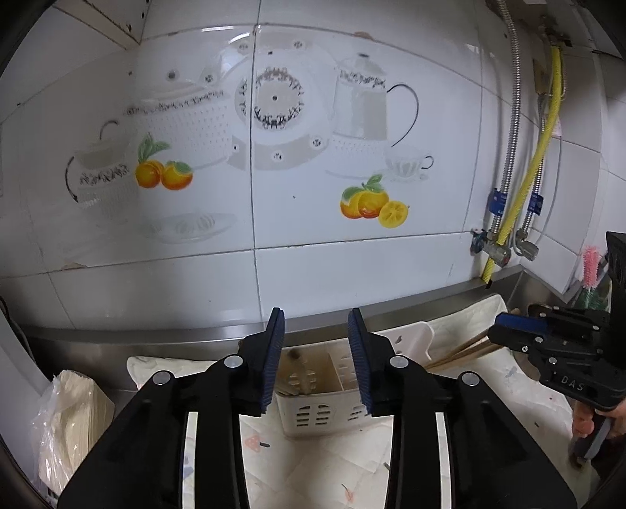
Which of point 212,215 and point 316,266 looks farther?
point 316,266

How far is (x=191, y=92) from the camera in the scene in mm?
173

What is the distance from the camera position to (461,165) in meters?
0.294

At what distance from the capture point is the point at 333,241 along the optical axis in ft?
0.964

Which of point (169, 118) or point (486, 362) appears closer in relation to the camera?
point (169, 118)

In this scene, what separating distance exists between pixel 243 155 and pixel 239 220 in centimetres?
6.9

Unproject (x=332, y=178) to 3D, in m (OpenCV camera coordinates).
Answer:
(0.021, -0.083, 0.256)

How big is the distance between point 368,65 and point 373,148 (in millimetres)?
100

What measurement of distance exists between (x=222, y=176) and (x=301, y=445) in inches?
13.44

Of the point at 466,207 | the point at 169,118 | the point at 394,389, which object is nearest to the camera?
the point at 394,389

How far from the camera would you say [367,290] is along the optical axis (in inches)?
13.68

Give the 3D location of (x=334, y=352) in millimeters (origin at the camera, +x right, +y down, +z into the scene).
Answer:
(24, 111, 262)

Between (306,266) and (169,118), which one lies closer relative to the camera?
(169,118)

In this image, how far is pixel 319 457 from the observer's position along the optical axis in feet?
0.774

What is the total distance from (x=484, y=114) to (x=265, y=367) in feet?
1.400

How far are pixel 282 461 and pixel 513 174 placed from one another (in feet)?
1.978

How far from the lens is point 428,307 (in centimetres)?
37.5

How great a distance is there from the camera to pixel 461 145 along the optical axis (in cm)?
27.9

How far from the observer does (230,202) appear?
0.238 meters

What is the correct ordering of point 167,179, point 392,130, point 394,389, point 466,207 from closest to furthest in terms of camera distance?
point 394,389
point 167,179
point 392,130
point 466,207

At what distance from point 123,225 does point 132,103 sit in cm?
13.2

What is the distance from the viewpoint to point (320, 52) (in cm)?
18.5

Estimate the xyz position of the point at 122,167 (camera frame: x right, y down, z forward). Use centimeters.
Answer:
(-19.6, -9.0, 18.2)
